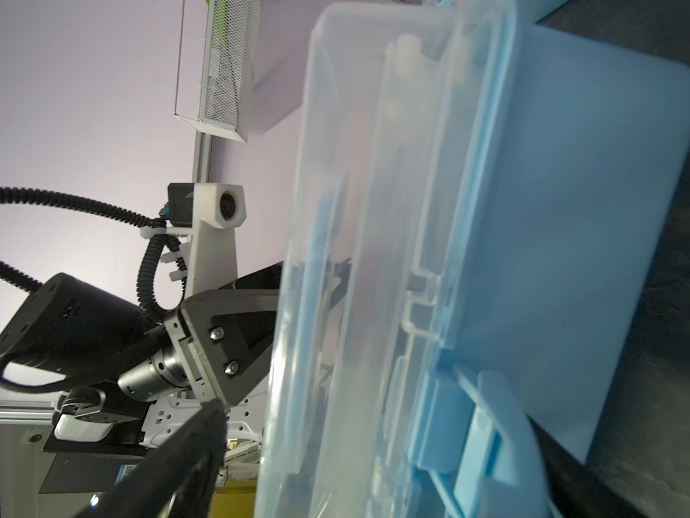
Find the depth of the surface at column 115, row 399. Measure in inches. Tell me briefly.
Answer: Roughly 9.1 in from the viewpoint.
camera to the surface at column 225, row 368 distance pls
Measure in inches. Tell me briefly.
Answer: About 6.5 in.
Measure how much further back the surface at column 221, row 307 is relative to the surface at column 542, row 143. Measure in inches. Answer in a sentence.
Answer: The gap is 3.5 in.
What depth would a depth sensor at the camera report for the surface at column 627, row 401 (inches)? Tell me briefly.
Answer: Looks like 4.8 in.
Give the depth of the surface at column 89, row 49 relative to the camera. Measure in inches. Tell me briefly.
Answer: Looks like 24.0 in.
